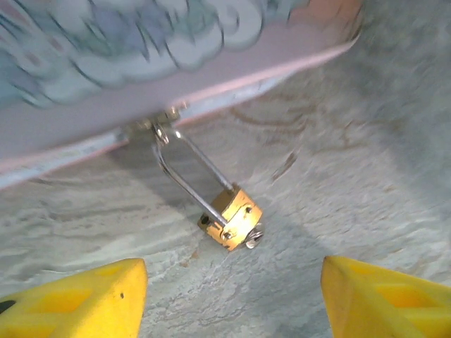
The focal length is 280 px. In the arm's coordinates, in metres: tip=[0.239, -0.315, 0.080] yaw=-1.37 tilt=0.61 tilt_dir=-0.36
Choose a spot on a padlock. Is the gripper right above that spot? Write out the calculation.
Padlock: pixel (231, 217)
Spot straight below the gripper: (191, 238)
Gap right in the image ≈ 0.017 m
Gap up in the image ≈ 0.014 m
Image right, in the arm's axes = (cos(yaw), sin(yaw)) = (cos(-1.37), sin(-1.37)) = (0.199, -0.980)
Image up, in the arm's axes = (-sin(yaw), cos(yaw)) = (0.980, 0.199)
Move = gap right × image right + gap up × image up = 0.017 × (0.199, -0.980) + 0.014 × (0.980, 0.199) = (0.017, -0.014) m
Goal = tip + move = (0.239, -0.315) + (0.017, -0.014) = (0.256, -0.329) m
Length of the move = √(0.017² + (-0.014)²) = 0.022 m
Lined up (within 0.02 m)? 0.022 ≥ 0.02, so no
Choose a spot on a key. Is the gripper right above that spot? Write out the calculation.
Key: pixel (253, 238)
Spot straight below the gripper: (191, 238)
Gap right in the image ≈ 0.036 m
Gap up in the image ≈ -0.001 m
Image right, in the arm's axes = (cos(yaw), sin(yaw)) = (cos(-1.37), sin(-1.37)) = (0.199, -0.980)
Image up, in the arm's axes = (-sin(yaw), cos(yaw)) = (0.980, 0.199)
Move = gap right × image right + gap up × image up = 0.036 × (0.199, -0.980) + (-0.001) × (0.980, 0.199) = (0.006, -0.035) m
Goal = tip + move = (0.239, -0.315) + (0.006, -0.035) = (0.245, -0.350) m
Length of the move = √(0.006² + (-0.035)²) = 0.036 m
Lined up (within 0.02 m)? 0.036 ≥ 0.02, so no
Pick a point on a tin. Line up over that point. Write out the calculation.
Tin: pixel (141, 63)
Spot straight below the gripper: (191, 238)
Gap right in the image ≈ -0.031 m
Gap up in the image ≈ 0.064 m
Image right, in the arm's axes = (cos(yaw), sin(yaw)) = (cos(-1.37), sin(-1.37)) = (0.199, -0.980)
Image up, in the arm's axes = (-sin(yaw), cos(yaw)) = (0.980, 0.199)
Move = gap right × image right + gap up × image up = -0.031 × (0.199, -0.980) + 0.064 × (0.980, 0.199) = (0.057, 0.043) m
Goal = tip + move = (0.239, -0.315) + (0.057, 0.043) = (0.296, -0.272) m
Length of the move = √(0.057² + 0.043²) = 0.071 m
Lined up before the move (within 0.02 m)? 0.071 ≥ 0.02, so no
